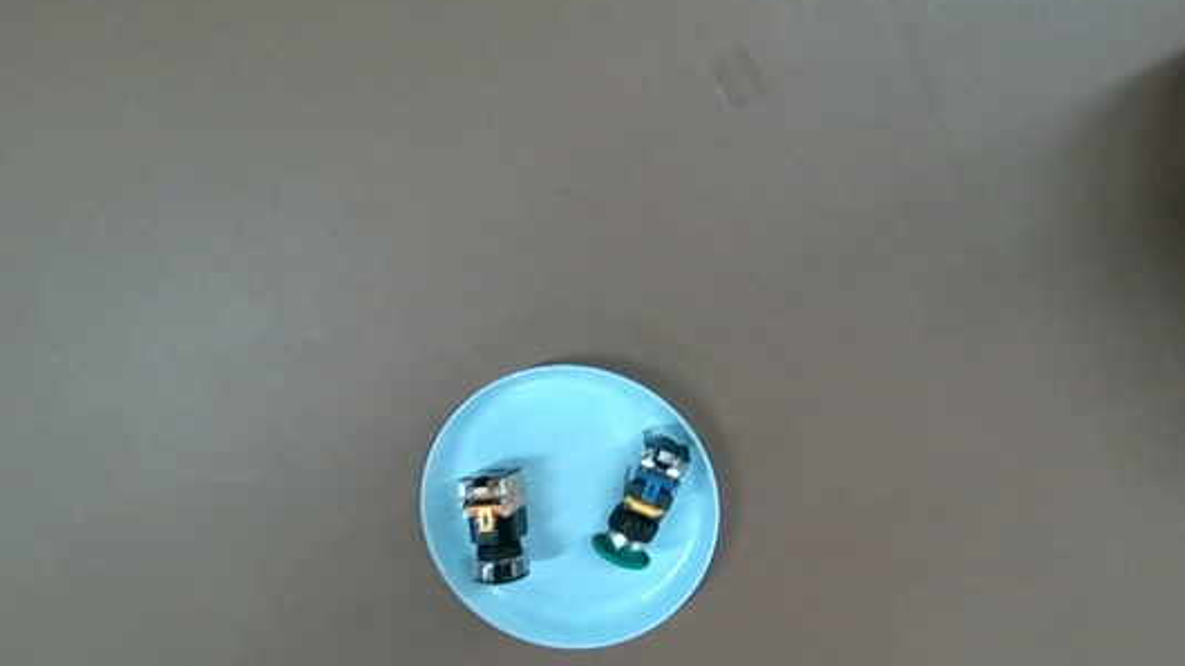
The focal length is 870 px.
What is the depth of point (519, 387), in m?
0.536
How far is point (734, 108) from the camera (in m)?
0.492
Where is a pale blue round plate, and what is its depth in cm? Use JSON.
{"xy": [569, 423], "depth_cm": 53.9}
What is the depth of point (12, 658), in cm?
61.7
